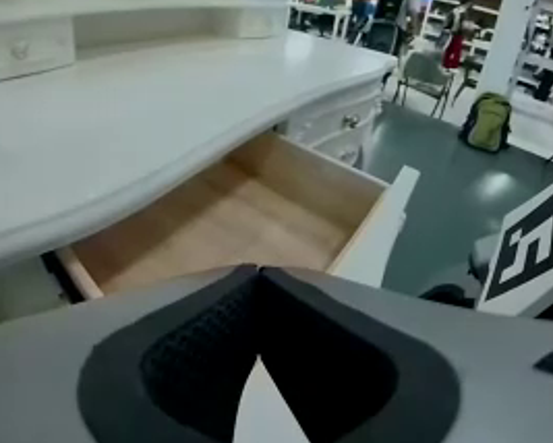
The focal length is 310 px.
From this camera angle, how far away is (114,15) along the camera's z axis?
0.445m

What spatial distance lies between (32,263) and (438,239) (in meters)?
1.453

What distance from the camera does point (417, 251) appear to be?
4.236ft

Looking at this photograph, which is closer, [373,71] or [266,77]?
[266,77]

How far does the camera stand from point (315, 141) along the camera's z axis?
0.549 metres

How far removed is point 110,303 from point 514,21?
2.771 metres

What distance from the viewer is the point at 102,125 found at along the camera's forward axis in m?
0.269

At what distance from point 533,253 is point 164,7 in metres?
0.584

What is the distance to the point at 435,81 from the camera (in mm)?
2558

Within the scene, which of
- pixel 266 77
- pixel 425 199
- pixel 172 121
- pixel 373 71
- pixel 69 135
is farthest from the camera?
pixel 425 199

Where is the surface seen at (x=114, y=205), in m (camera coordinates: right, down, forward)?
(-0.115, -0.006, 0.211)

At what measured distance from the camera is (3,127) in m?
0.234

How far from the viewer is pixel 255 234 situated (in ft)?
1.305

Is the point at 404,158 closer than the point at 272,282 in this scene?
No

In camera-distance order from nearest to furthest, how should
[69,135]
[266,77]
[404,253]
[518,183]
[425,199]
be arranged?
1. [69,135]
2. [266,77]
3. [404,253]
4. [425,199]
5. [518,183]

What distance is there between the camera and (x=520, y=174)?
192.0 cm

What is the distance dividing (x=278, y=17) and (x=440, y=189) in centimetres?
139.8

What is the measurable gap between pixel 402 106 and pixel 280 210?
2.733m

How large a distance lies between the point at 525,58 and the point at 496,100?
0.495m

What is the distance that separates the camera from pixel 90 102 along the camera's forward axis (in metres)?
0.301

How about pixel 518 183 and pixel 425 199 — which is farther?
pixel 518 183

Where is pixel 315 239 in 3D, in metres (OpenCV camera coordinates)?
(0.050, 0.023, 0.409)

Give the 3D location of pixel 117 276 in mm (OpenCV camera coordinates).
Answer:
(-163, 65, 316)
